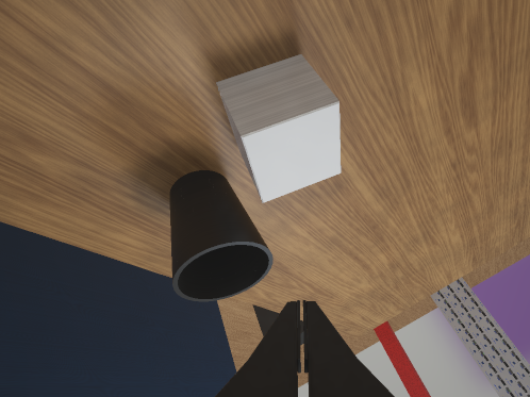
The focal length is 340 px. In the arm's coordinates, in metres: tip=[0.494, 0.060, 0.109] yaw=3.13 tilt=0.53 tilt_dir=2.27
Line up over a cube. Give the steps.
Cube: pixel (284, 126)
Where the gripper would land: (203, 78)
Error right in the image ≈ 0.030 m
Error up in the image ≈ -0.004 m
Image right, in the arm's axes = (cos(yaw), sin(yaw)) = (cos(3.13), sin(3.13)) = (-1.000, 0.012)
Image up, in the arm's axes = (-sin(yaw), cos(yaw)) = (-0.012, -1.000)
Move = error right * image right + error up * image up = 0.030 * (-1.000, 0.012) + (-0.004) * (-0.012, -1.000) = (-0.030, 0.004) m
Target = tip + move = (0.494, 0.060) + (-0.030, 0.004) = (0.464, 0.064) m
Distance to move = sqrt((-0.030)^2 + 0.004^2) = 0.030 m
Lined up before the move (within 0.02 m)? 0.030 >= 0.02, so no
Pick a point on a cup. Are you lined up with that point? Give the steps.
Cup: pixel (210, 228)
Where the gripper would land: (203, 78)
Error right in the image ≈ -0.023 m, after correcting for the viewing angle (in raw pixels, the point is right of the landing spot)
Error up in the image ≈ -0.058 m
Image right, in the arm's axes = (cos(yaw), sin(yaw)) = (cos(3.13), sin(3.13)) = (-1.000, 0.012)
Image up, in the arm's axes = (-sin(yaw), cos(yaw)) = (-0.012, -1.000)
Move = error right * image right + error up * image up = -0.023 * (-1.000, 0.012) + (-0.058) * (-0.012, -1.000) = (0.024, 0.058) m
Target = tip + move = (0.494, 0.060) + (0.024, 0.058) = (0.518, 0.118) m
Distance to move = sqrt(0.024^2 + 0.058^2) = 0.063 m
Lined up (within 0.02 m)? 0.063 >= 0.02, so no
